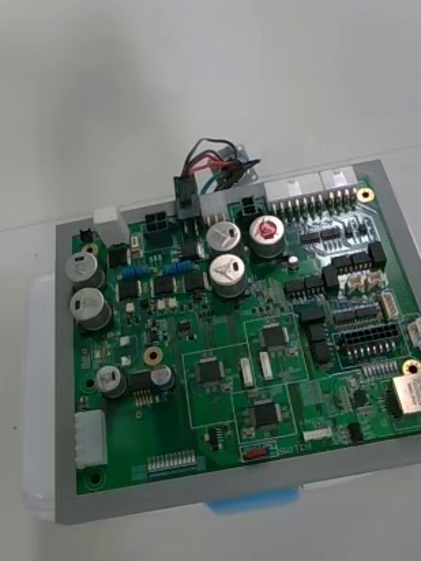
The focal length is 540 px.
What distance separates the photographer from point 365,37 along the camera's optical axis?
1.855 ft

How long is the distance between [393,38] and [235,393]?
0.473 m

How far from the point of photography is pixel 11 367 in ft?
1.410

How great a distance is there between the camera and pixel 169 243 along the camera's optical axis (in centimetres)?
29.7

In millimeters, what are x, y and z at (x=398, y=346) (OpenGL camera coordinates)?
(88, -31, -252)

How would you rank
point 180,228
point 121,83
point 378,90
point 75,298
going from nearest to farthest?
point 75,298, point 180,228, point 378,90, point 121,83

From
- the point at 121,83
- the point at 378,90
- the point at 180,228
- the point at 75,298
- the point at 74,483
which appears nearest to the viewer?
the point at 74,483

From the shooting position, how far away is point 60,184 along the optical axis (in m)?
0.520

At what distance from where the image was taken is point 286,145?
1.652 ft

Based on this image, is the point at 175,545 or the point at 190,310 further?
the point at 175,545

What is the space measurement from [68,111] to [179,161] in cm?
15.4

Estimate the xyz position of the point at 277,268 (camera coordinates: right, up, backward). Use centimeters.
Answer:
(3.5, 0.7, -28.2)

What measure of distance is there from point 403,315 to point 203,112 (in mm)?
355

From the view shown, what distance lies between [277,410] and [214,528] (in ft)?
0.524

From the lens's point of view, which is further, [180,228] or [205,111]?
[205,111]

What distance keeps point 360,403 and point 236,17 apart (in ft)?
1.710

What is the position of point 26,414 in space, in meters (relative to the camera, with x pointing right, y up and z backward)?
(-0.104, -0.075, -0.304)

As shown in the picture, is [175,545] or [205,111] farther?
[205,111]

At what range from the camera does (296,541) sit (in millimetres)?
351

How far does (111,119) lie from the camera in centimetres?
55.8

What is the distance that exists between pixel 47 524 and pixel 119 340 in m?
0.183

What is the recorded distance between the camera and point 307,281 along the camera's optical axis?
0.889ft

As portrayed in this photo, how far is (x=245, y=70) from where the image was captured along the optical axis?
0.566m
